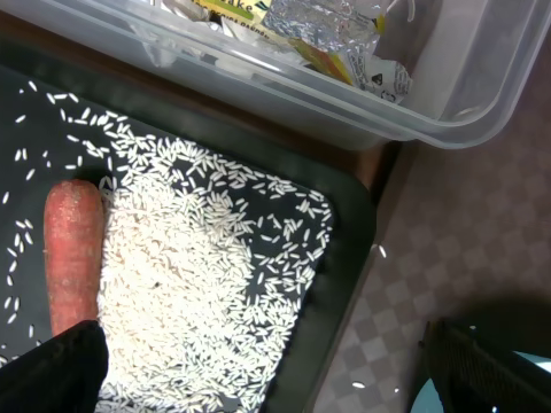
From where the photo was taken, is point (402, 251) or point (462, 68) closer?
point (462, 68)

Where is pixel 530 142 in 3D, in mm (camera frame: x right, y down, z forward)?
(149, -37, 221)

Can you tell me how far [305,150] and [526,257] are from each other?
144mm

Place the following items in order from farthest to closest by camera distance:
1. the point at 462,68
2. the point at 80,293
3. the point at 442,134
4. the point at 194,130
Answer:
the point at 194,130 → the point at 80,293 → the point at 462,68 → the point at 442,134

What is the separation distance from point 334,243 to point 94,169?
5.47 inches

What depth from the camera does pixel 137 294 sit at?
0.195 m

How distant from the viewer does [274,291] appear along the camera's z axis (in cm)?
20.8

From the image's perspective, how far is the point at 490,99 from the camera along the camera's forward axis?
12.4 cm

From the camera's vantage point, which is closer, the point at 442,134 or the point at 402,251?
the point at 442,134

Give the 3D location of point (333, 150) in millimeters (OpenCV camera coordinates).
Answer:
(32, -31, 211)

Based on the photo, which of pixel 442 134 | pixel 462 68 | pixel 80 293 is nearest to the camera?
pixel 442 134

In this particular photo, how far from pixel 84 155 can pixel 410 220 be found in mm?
185

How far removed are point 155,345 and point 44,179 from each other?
10.9cm

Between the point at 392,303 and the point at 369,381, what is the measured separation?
46 millimetres

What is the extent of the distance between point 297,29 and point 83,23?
3.93 inches

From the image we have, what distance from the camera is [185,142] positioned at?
0.671 feet

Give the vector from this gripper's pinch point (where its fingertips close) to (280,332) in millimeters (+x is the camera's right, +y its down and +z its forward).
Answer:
(7, 36, 114)

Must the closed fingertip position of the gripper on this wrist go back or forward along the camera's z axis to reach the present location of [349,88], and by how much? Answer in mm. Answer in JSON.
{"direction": "forward", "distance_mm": 20}

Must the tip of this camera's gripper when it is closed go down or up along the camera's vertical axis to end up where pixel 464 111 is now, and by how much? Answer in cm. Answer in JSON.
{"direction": "up", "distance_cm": 6.8}

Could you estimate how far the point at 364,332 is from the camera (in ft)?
0.698

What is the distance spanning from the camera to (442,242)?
217 mm

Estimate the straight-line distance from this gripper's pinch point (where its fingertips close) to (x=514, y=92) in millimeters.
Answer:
111

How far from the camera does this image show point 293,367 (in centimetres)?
20.9

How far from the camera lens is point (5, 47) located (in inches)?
7.64

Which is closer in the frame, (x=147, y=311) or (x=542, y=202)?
(x=147, y=311)

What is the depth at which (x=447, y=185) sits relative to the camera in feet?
0.712

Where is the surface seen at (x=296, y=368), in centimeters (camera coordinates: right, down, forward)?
(1.2, 9.1, 20.9)
